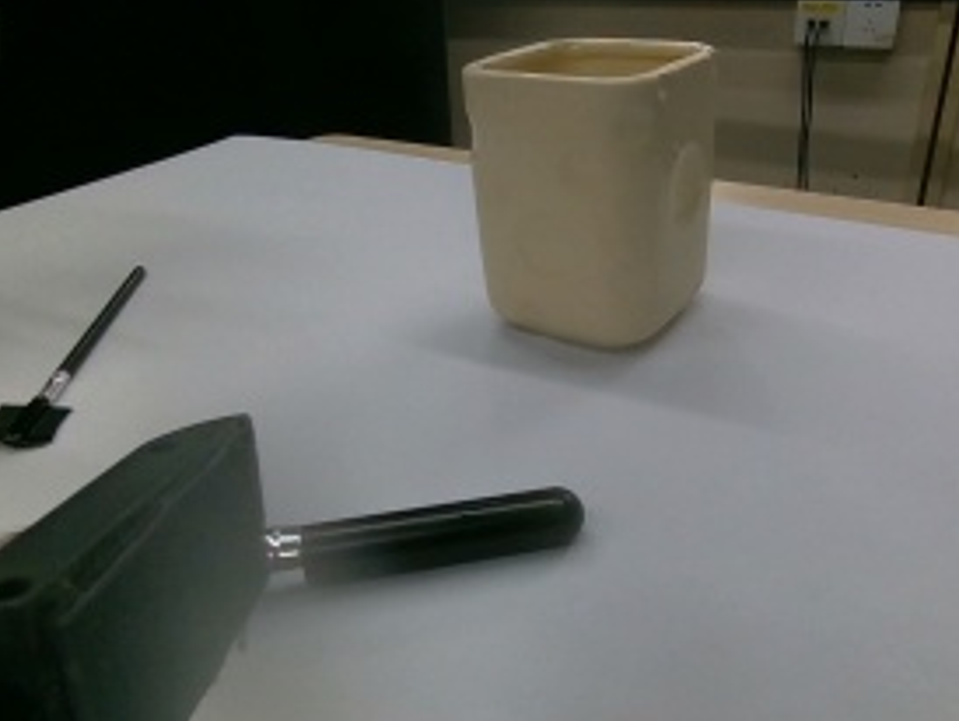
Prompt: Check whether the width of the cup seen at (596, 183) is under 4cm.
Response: no

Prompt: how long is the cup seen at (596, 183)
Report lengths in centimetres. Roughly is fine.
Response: 13cm

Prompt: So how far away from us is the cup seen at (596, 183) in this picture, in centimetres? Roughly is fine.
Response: 27cm

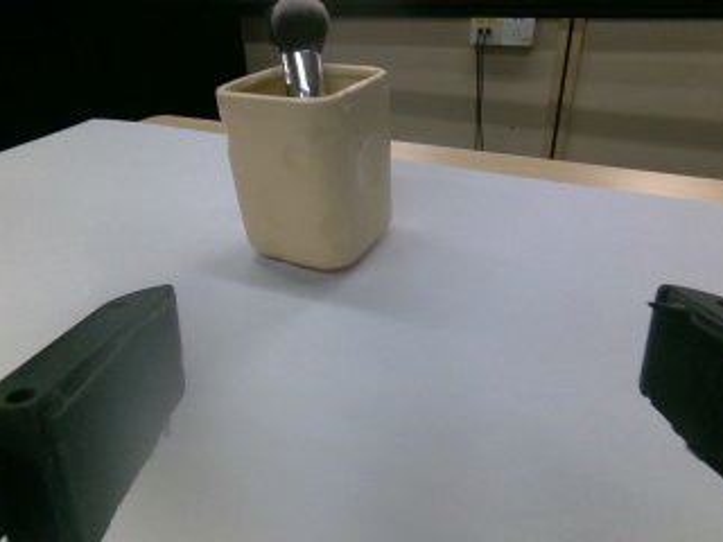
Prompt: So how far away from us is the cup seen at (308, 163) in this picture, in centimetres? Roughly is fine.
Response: 26cm

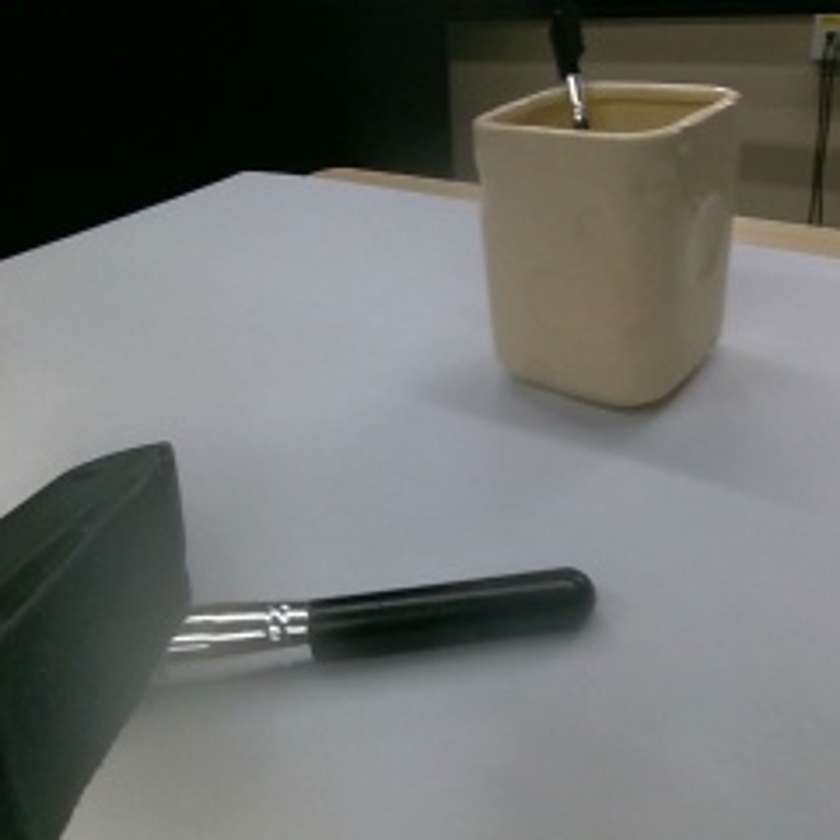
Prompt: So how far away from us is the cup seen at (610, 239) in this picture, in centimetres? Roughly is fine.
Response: 26cm

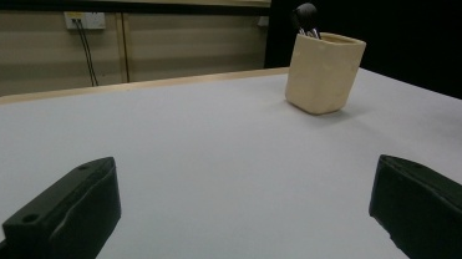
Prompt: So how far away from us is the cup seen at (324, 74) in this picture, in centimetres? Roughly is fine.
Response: 38cm

